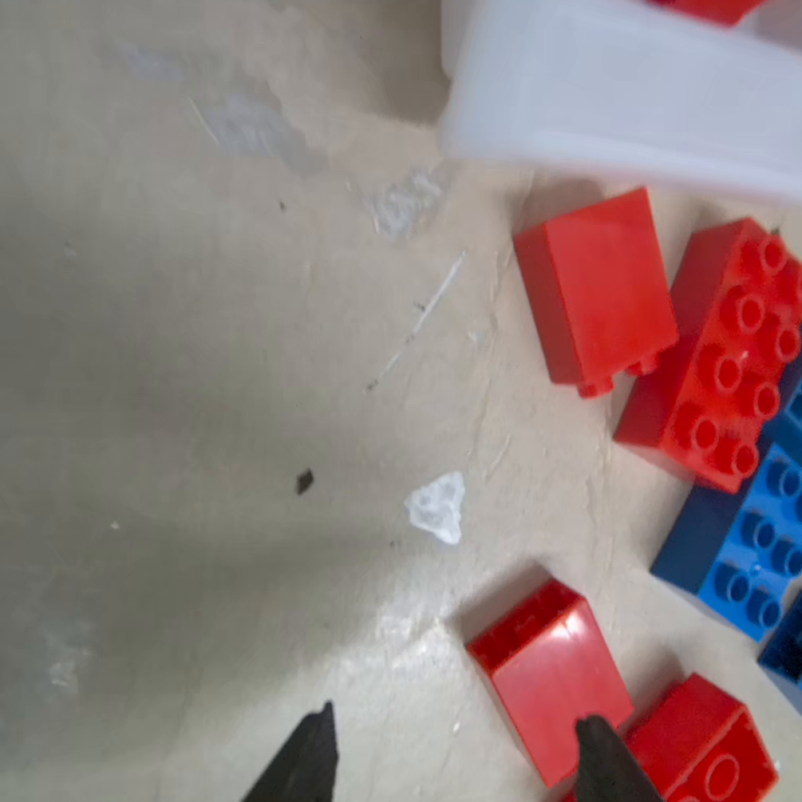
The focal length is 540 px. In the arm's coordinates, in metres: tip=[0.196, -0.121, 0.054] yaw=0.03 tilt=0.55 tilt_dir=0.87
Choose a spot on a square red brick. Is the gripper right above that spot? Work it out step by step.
Square red brick: pixel (546, 682)
Going straight down, the gripper lands at: (385, 644)
Offset right in the picture ≈ 0.038 m
Offset up in the picture ≈ -0.009 m
Picture right, in the arm's axes = (cos(yaw), sin(yaw)) = (cos(0.03), sin(0.03)) = (1.000, 0.030)
Picture up, in the arm's axes = (-sin(yaw), cos(yaw)) = (-0.030, 1.000)
Move = offset right * picture right + offset up * picture up = 0.038 * (1.000, 0.030) + (-0.009) * (-0.030, 1.000) = (0.038, -0.008) m
Goal = tip + move = (0.196, -0.121) + (0.038, -0.008) = (0.234, -0.129) m
Length of the move = sqrt(0.038^2 + (-0.008)^2) = 0.039 m
Lined up (within 0.02 m)? 0.039 >= 0.02, so no
